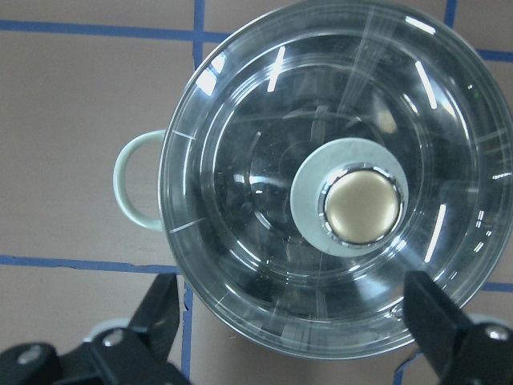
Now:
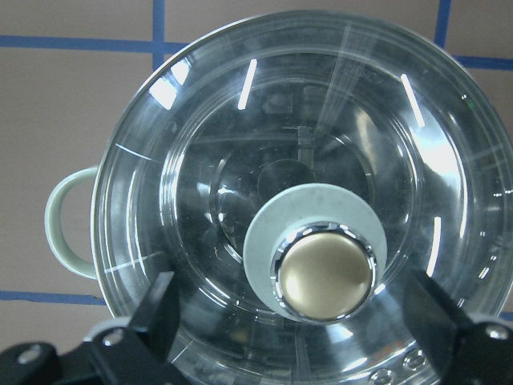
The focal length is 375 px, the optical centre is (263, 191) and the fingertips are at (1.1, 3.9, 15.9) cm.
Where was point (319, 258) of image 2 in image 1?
[357, 192]
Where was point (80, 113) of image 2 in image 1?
[126, 94]
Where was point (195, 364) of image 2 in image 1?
[230, 312]
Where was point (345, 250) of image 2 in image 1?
[378, 185]
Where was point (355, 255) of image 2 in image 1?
[386, 189]
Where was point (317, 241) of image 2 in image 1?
[356, 178]
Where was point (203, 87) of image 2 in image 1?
[240, 71]
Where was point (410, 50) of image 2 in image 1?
[428, 32]
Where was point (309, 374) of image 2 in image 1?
[326, 316]
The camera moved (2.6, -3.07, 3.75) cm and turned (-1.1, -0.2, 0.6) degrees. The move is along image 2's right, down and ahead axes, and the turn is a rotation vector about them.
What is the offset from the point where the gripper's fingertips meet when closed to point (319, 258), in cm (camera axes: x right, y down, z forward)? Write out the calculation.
In image 1: (357, 192)
Lens distortion: small
With the camera's turn undone = (357, 192) rotated by (1.1, 0.2, -0.6) degrees = (358, 184)
Parallax in y = 184 - 258 = -74 px
Pixels from centre = 184 - 191 = -7 px
Depth = (focal length * move down - pixels from centre * move ahead) / parallax = (375 * (-3.07) - (-7) * 3.75) / (-74) = (-1151.25 - (-26.25)) / (-74) = -1125 / (-74) = 15.2 cm
Right of the camera = (x - centre x) * depth / focal length = (319 - 263) * 15.2 / 375 = 2.3 cm
Down from the camera = (y - centre y) * depth / focal length = (258 - 191) * 15.2 / 375 = 2.7 cm
Offset = (right, down, depth) - fingertips = (2.3, 2.7, 15.2) - (1.1, 3.9, 15.9) = (1.2, -1.2, -0.7) cm
Between the fingers? maybe
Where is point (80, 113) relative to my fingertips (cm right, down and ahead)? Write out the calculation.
In image 1: (126, 94)
Lens distortion: small
With the camera's turn undone = (126, 94) rotated by (1.1, 0.2, -0.6) degrees = (126, 88)
Parallax in x = 126 - 80 = 46 px
Pixels from centre = 126 - 263 = -137 px
Depth = (focal length * move right - pixels from centre * move ahead) / parallax = (375 * 2.6 - (-137) * 3.75) / 46 = (975 - (-513.75)) / 46 = 1488.75 / 46 = 32.4 cm
Right of the camera = (x - centre x) * depth / focal length = (80 - 263) * 32.4 / 375 = -15.8 cm
Down from the camera = (y - centre y) * depth / focal length = (113 - 191) * 32.4 / 375 = -6.7 cm
Offset = (right, down, depth) - fingertips = (-15.8, -6.7, 32.4) - (1.1, 3.9, 15.9) = (-16.9, -10.6, 16.5) cm
Between the fingers? no
